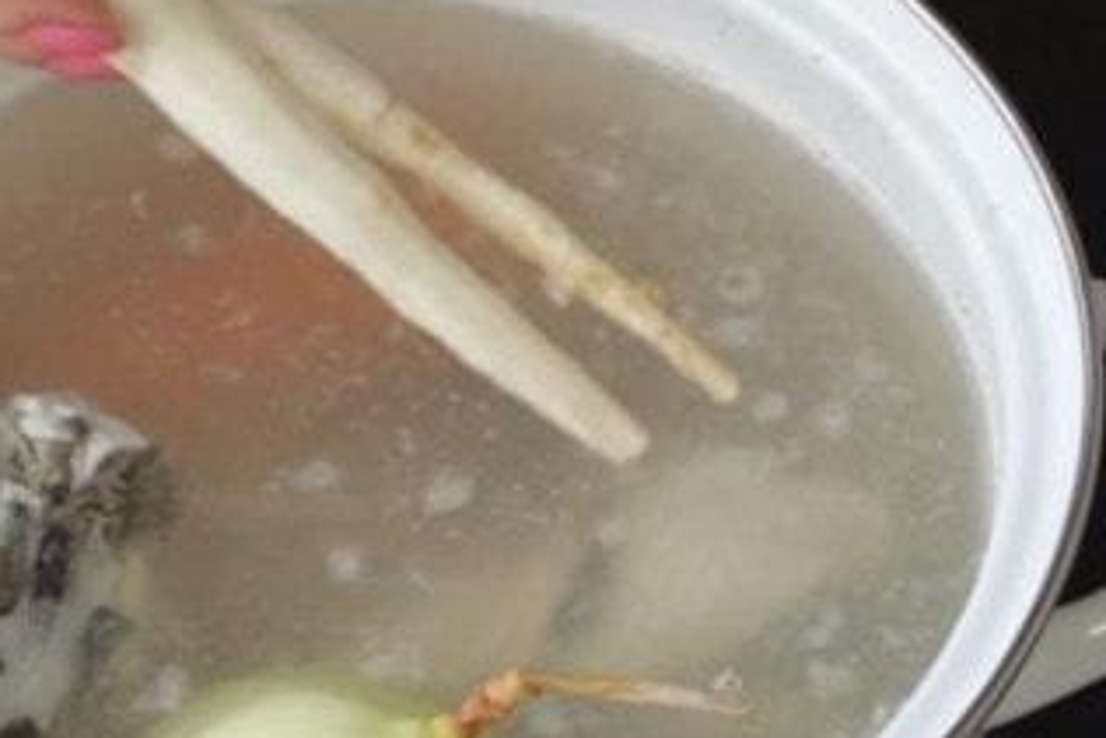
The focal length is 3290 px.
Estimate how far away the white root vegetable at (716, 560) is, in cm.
71.0
